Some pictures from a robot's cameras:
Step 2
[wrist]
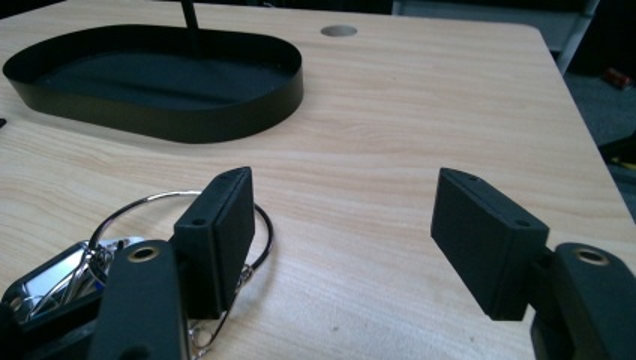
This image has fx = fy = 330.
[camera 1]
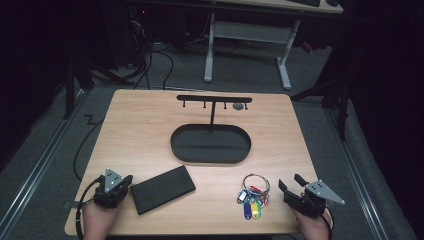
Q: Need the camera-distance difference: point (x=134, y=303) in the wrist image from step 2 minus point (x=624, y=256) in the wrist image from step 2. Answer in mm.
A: -116 mm
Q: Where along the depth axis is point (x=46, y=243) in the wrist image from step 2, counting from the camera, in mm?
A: 184 mm
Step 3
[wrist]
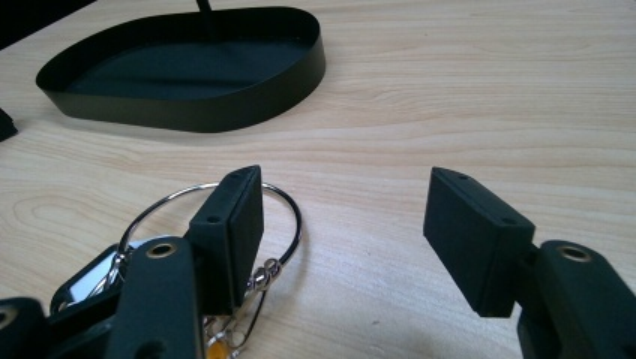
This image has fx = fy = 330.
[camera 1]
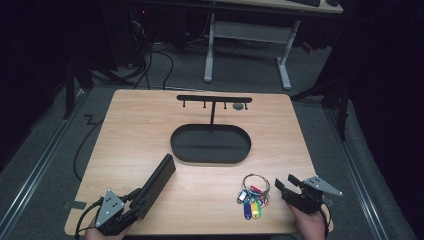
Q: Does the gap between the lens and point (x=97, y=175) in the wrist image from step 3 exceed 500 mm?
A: no
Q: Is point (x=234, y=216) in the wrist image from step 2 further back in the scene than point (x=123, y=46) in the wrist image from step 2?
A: no
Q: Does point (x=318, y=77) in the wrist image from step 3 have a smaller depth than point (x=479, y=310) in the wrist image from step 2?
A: no
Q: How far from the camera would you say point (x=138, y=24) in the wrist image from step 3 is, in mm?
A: 382 mm
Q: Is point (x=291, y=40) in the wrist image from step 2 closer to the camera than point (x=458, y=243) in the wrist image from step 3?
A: no
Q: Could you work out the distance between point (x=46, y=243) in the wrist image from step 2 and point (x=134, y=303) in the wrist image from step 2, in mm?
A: 179 mm
